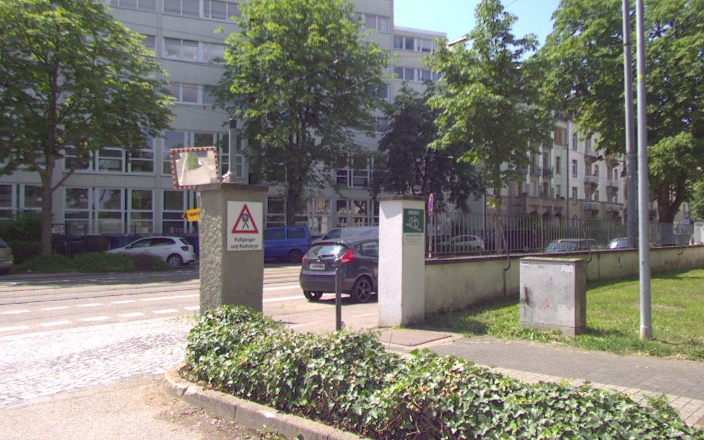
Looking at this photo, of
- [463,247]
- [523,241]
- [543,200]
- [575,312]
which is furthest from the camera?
[543,200]

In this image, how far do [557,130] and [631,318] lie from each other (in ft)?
36.2

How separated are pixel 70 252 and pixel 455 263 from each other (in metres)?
25.5

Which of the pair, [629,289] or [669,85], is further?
[669,85]

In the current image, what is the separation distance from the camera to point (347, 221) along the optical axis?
47869 millimetres

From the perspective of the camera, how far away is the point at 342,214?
55972 millimetres

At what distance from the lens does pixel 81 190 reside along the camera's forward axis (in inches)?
1430

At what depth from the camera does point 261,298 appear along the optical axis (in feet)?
21.7

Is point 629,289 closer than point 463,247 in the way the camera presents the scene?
No

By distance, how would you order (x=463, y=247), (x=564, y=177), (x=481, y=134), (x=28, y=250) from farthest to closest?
(x=564, y=177) → (x=28, y=250) → (x=481, y=134) → (x=463, y=247)

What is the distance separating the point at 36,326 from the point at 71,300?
361 cm

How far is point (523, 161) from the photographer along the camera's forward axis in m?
19.0

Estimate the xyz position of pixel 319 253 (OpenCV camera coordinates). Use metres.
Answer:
(-0.74, 0.76, 14.08)

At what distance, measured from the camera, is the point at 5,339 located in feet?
31.0

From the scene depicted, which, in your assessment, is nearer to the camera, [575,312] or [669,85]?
[575,312]

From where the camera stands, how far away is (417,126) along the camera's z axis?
43821 millimetres

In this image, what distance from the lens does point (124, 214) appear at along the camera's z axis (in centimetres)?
3709

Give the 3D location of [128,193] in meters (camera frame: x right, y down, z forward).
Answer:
(-13.73, -1.62, 37.20)

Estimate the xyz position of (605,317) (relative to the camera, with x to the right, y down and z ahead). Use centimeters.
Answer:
(365, 137, 839)

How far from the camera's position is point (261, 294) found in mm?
6635

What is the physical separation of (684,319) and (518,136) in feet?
37.4

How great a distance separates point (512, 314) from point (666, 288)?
587 centimetres

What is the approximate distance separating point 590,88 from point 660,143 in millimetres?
7495
